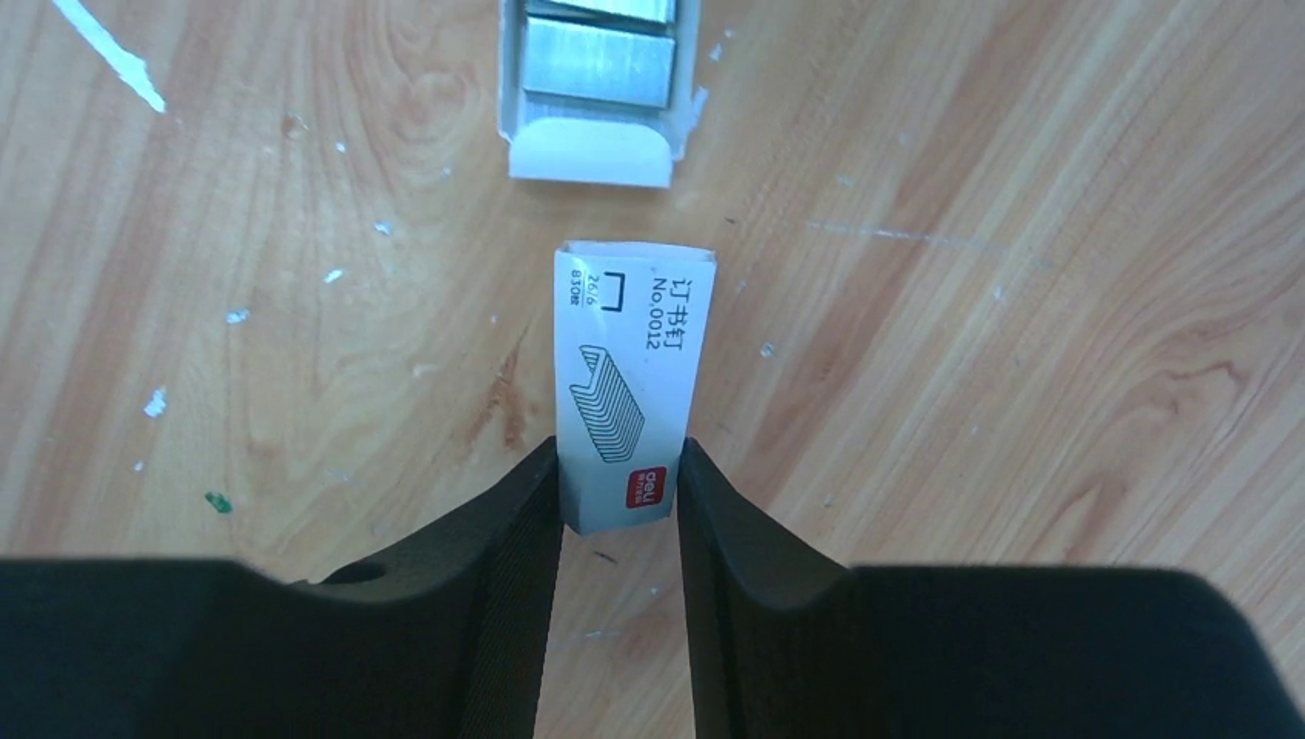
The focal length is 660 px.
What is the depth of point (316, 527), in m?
0.15
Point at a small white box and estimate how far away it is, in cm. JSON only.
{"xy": [631, 288], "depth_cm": 11.4}
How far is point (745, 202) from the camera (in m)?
0.14
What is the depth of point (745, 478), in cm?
16.3
